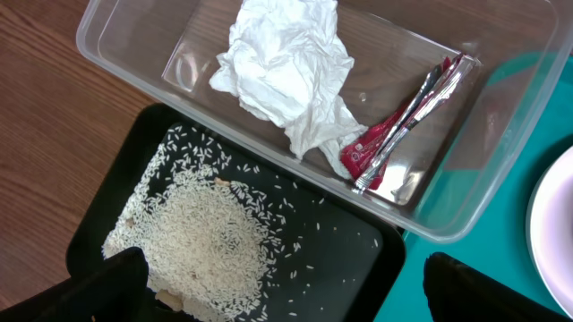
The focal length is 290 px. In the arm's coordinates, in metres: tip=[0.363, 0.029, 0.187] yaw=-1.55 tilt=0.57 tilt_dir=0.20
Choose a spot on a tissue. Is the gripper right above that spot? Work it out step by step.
Tissue: pixel (285, 63)
Spot straight below the gripper: (309, 215)
Gap right in the picture ≈ -0.020 m
Gap up in the picture ≈ 0.141 m
Picture right, in the arm's axes = (cos(yaw), sin(yaw)) = (cos(-1.55), sin(-1.55)) = (0.021, -1.000)
Picture up, in the arm's axes = (-sin(yaw), cos(yaw)) = (1.000, 0.021)
Move = gap right × picture right + gap up × picture up = -0.020 × (0.021, -1.000) + 0.141 × (1.000, 0.021) = (0.141, 0.023) m
Target = tip + move = (0.363, 0.029) + (0.141, 0.023) = (0.504, 0.052) m
Length of the move = √(0.141² + 0.023²) = 0.143 m
Lined up (within 0.02 m)? 0.143 ≥ 0.02, so no
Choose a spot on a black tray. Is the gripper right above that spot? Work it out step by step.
Black tray: pixel (341, 251)
Spot straight below the gripper: (309, 215)
Gap right in the picture ≈ 0.031 m
Gap up in the picture ≈ -0.034 m
Picture right, in the arm's axes = (cos(yaw), sin(yaw)) = (cos(-1.55), sin(-1.55)) = (0.021, -1.000)
Picture up, in the arm's axes = (-sin(yaw), cos(yaw)) = (1.000, 0.021)
Move = gap right × picture right + gap up × picture up = 0.031 × (0.021, -1.000) + (-0.034) × (1.000, 0.021) = (-0.033, -0.032) m
Target = tip + move = (0.363, 0.029) + (-0.033, -0.032) = (0.330, -0.003) m
Length of the move = √((-0.033)² + (-0.032)²) = 0.046 m
Lined up (within 0.02 m)? 0.046 ≥ 0.02, so no
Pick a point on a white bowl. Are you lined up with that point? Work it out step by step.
White bowl: pixel (550, 220)
Spot straight below the gripper: (309, 215)
Gap right in the picture ≈ 0.206 m
Gap up in the picture ≈ 0.001 m
Picture right, in the arm's axes = (cos(yaw), sin(yaw)) = (cos(-1.55), sin(-1.55)) = (0.021, -1.000)
Picture up, in the arm's axes = (-sin(yaw), cos(yaw)) = (1.000, 0.021)
Move = gap right × picture right + gap up × picture up = 0.206 × (0.021, -1.000) + 0.001 × (1.000, 0.021) = (0.005, -0.206) m
Target = tip + move = (0.363, 0.029) + (0.005, -0.206) = (0.368, -0.177) m
Length of the move = √(0.005² + (-0.206)²) = 0.206 m
Lined up (within 0.02 m)? 0.206 ≥ 0.02, so no
